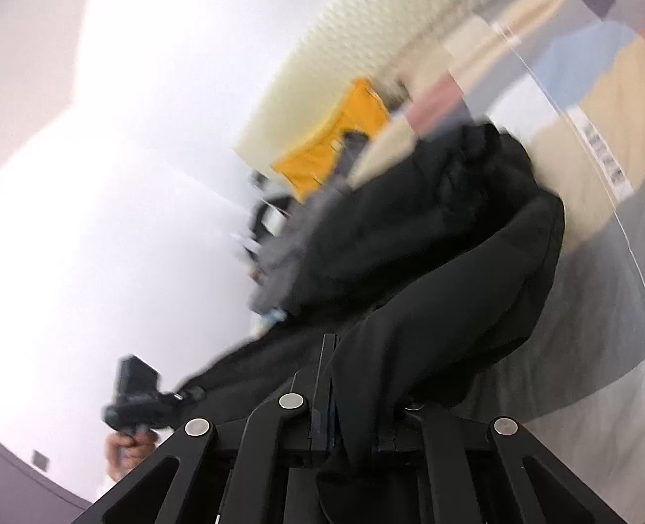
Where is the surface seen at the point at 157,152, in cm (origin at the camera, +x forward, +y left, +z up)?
(178.9, 116.5, 75.8)

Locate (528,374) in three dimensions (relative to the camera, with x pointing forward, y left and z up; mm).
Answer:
(196, -169, -94)

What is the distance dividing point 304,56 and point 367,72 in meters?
0.285

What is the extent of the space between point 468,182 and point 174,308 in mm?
1617

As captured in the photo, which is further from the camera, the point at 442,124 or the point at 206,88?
the point at 206,88

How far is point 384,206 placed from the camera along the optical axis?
0.390m

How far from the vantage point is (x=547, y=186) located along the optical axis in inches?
12.68

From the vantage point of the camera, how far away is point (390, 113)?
3.738ft

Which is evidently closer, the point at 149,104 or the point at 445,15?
the point at 445,15

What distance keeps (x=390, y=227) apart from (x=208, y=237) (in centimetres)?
166.8

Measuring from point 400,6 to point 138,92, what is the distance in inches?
62.23

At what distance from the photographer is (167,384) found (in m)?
1.326

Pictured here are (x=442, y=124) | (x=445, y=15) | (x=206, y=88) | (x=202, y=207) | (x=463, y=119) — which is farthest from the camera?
(x=202, y=207)

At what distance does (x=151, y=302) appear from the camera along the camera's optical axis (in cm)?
146.5

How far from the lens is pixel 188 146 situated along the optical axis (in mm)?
1716

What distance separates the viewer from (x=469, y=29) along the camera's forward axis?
2.146ft

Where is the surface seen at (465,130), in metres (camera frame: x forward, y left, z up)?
(0.310, -0.169, 0.159)

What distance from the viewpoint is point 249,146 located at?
1523mm

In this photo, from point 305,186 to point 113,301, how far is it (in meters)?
1.184

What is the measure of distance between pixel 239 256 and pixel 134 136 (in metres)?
1.179

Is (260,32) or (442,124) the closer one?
(442,124)

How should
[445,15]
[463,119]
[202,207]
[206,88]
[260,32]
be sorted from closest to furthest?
[463,119]
[445,15]
[260,32]
[206,88]
[202,207]

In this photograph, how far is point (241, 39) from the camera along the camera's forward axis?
1.128 m
